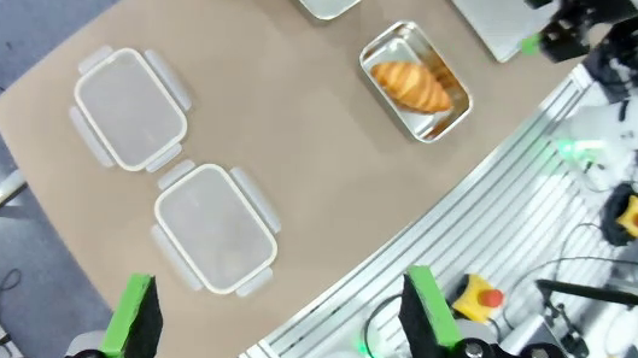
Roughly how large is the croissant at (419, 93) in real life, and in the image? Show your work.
Actual size ≈ 11.6 cm
Opposite edges: (388, 62), (437, 111)
Size in the image = √((437 - 388)² + (111 - 62)²) = 69 px
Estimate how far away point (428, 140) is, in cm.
65.6
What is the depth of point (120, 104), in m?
0.673
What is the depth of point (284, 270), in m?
0.674
